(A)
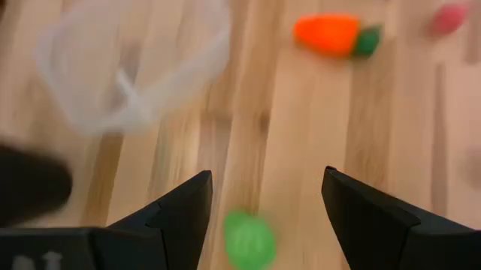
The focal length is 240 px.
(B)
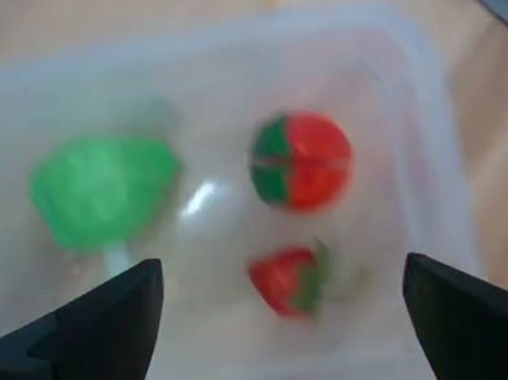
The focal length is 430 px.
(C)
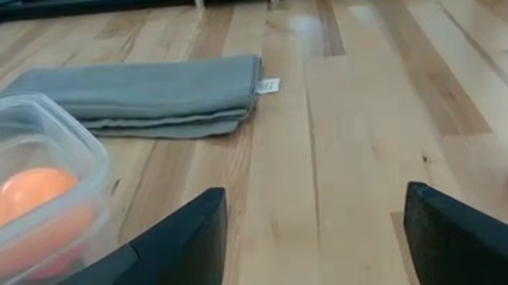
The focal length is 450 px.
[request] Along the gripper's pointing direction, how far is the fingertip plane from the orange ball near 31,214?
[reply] 0.053 meters
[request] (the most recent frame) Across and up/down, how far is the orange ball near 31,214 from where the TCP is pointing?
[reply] left: 0.103 meters and down: 0.035 meters
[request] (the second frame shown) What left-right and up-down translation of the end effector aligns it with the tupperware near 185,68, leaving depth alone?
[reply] left: 0.039 meters and up: 0.046 meters
